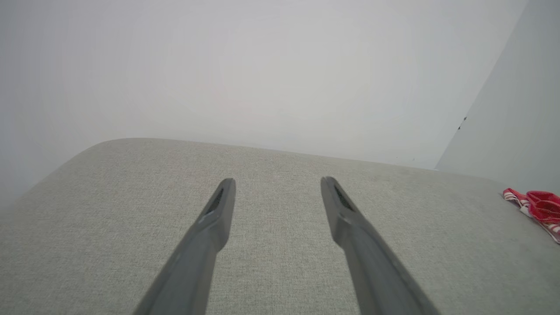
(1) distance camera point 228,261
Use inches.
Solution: Roughly 8.4 inches.
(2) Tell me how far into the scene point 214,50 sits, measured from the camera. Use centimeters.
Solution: It's roughly 46.2 centimeters from the lens.
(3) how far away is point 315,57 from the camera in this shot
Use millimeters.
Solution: About 493 millimeters.
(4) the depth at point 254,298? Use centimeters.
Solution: Around 19.0 centimeters.
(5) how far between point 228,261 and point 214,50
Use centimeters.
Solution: Just about 42.1 centimeters.
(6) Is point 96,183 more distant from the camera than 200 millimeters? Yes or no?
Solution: yes
